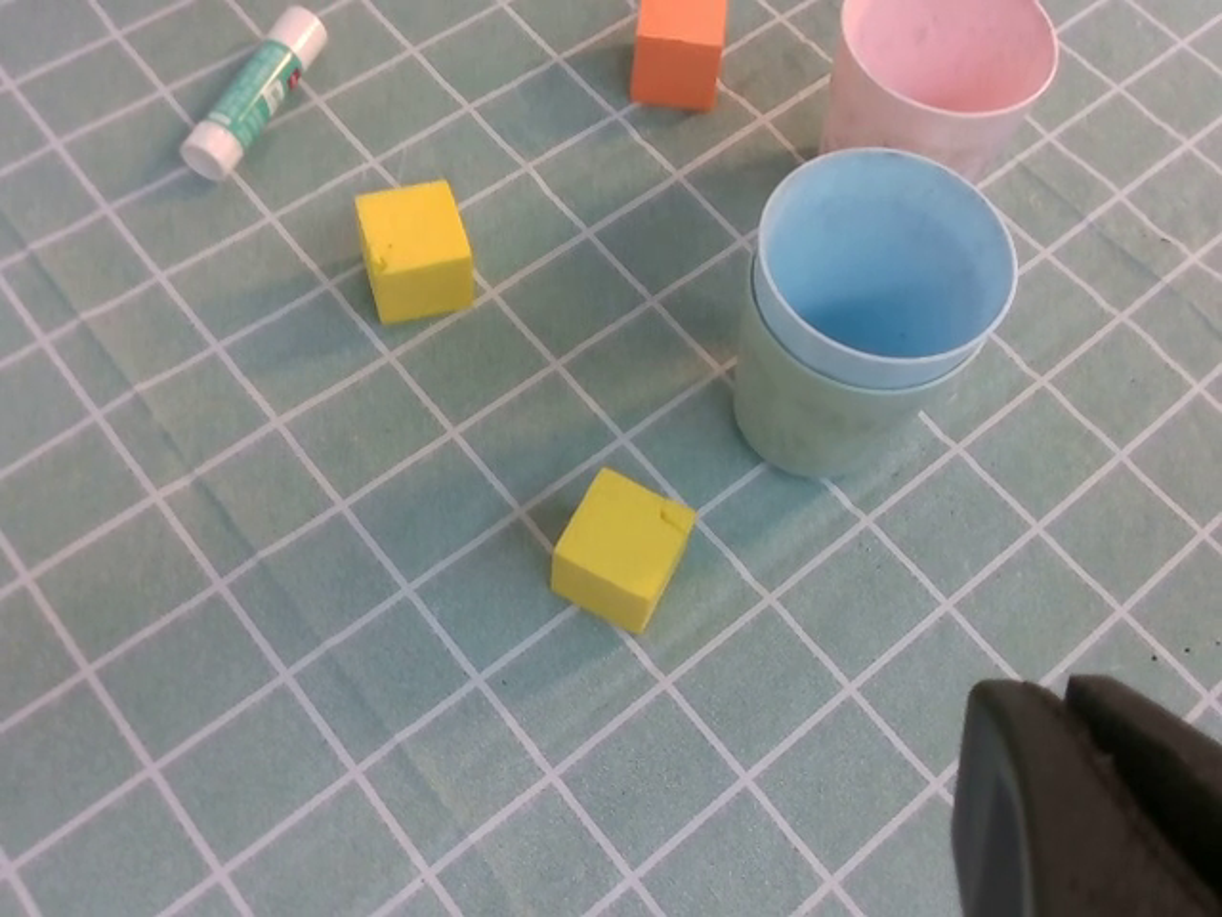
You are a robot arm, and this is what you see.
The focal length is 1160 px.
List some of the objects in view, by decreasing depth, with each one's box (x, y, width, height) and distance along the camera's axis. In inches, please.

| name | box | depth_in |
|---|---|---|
| orange block | [630, 0, 97, 111] | 18.8 |
| pink cup | [821, 0, 237, 181] | 17.9 |
| glue stick | [179, 6, 148, 175] | 17.8 |
| yellow cube | [355, 180, 120, 143] | 16.3 |
| blue cup | [754, 149, 264, 241] | 15.5 |
| light green cup | [733, 285, 243, 193] | 15.0 |
| yellow cube | [552, 468, 145, 166] | 14.5 |

